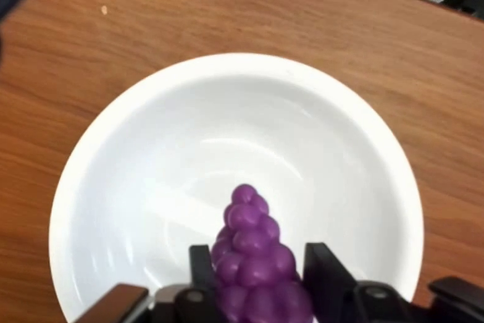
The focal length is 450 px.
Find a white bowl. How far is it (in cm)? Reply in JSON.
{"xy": [233, 119], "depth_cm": 27.5}
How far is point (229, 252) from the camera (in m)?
0.17
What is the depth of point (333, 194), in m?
0.29
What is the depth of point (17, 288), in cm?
32.2
